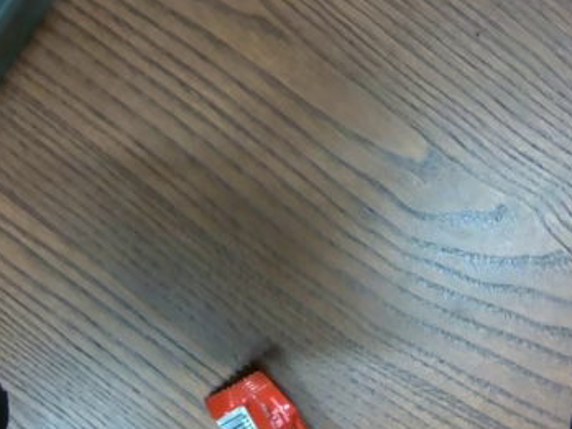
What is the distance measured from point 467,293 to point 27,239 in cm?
18.4

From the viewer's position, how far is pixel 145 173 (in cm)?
21.8

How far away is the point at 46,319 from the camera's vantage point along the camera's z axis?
22.5cm

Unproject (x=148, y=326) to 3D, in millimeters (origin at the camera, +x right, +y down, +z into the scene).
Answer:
(-58, 47, 224)

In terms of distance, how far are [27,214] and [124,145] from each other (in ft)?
0.167

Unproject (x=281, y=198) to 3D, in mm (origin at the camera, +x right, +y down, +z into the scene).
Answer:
(-2, -7, 217)

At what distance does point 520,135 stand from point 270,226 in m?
0.106

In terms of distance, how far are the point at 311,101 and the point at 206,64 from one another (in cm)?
4.5

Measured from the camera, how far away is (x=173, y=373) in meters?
0.225

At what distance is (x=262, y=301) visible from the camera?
0.724 ft

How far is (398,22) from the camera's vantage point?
0.209 meters

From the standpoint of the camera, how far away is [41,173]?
220 mm

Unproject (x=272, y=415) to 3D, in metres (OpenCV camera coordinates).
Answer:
(-0.006, 0.081, 0.214)

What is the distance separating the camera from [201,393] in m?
0.225

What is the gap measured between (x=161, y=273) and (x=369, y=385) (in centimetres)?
9.8

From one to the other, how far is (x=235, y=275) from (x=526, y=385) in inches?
5.05

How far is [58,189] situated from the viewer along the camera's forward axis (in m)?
0.220

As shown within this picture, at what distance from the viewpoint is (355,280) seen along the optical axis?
0.717 feet
